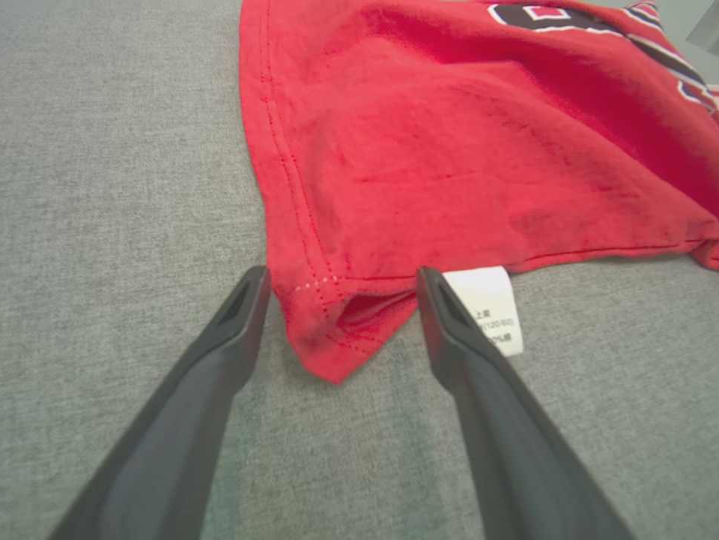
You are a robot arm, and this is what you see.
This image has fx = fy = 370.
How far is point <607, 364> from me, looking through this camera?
0.142 metres
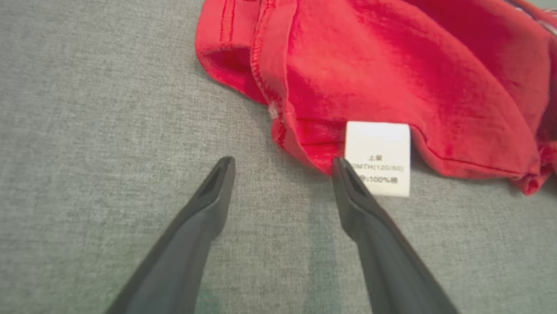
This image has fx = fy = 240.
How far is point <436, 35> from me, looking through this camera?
0.122 metres
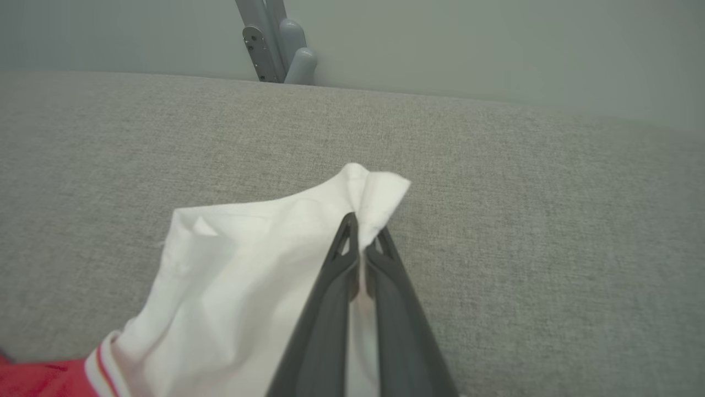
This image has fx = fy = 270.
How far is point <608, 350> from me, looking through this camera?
0.106 metres
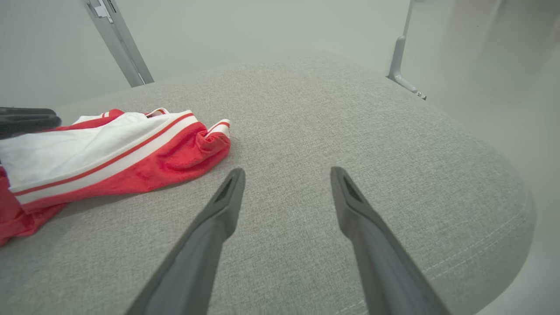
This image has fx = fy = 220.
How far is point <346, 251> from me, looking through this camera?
0.159 metres
